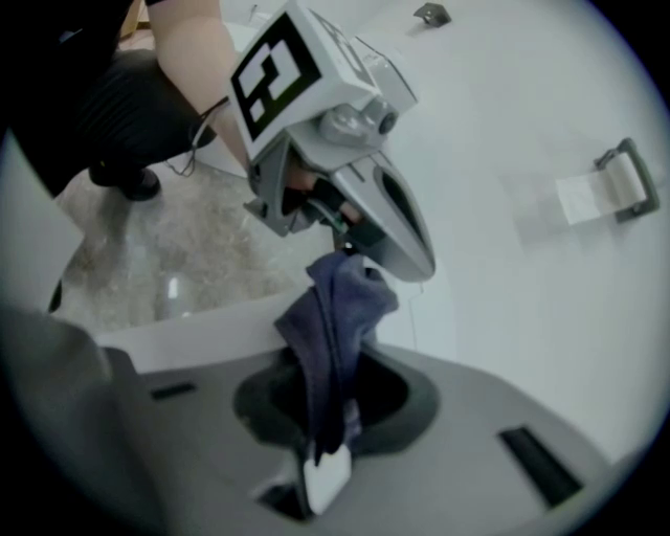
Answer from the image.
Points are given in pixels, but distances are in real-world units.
What's the distance between the spot at (235, 316) and the spot at (339, 185)?
=> 9.2 centimeters
What distance is the spot at (259, 228) from the camera at?
=> 59.8 centimeters
Distance to the spot at (458, 192) exceeds distance to the spot at (369, 191) by how much?
=> 28.9 centimeters
At what distance from the camera does the spot at (235, 316) appear?
=> 7.9 centimeters
Tell which is farther away: the spot at (235, 206) or the spot at (367, 176).
=> the spot at (235, 206)
Give the depth of the spot at (339, 185) relative to the camera.
=> 7.5 centimeters
